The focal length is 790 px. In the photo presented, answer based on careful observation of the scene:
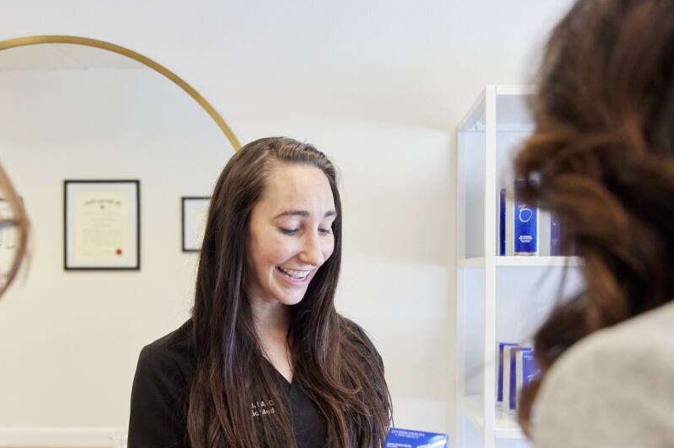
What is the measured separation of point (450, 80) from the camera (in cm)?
254

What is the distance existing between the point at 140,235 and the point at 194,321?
100 centimetres

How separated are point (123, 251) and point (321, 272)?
39.6 inches

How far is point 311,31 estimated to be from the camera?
99.6 inches

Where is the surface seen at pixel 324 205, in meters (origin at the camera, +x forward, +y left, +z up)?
(1.69, 0.03, 0.04)

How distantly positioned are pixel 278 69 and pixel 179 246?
2.12 ft

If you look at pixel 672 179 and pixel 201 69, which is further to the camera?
pixel 201 69

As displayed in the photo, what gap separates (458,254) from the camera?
2.50 m

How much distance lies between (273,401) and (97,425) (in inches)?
46.8

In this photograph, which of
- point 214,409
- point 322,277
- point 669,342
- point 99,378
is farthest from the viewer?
point 99,378

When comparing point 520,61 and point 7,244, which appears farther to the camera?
point 520,61

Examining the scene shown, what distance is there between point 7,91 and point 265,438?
5.33ft

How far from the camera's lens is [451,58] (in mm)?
2535

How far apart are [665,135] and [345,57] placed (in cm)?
203

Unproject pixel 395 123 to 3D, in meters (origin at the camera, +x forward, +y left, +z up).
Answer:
(2.54, -0.18, 0.32)

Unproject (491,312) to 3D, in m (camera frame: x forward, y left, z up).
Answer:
(2.08, -0.40, -0.23)

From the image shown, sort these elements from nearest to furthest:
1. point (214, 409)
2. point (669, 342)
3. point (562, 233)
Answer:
point (669, 342), point (562, 233), point (214, 409)

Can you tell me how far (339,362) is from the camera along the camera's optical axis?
1.67 m

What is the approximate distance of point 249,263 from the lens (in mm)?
1650

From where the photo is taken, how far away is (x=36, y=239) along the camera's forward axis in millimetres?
2509

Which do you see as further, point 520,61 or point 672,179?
point 520,61

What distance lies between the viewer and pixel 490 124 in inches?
83.5

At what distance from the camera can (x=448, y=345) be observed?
8.22 feet
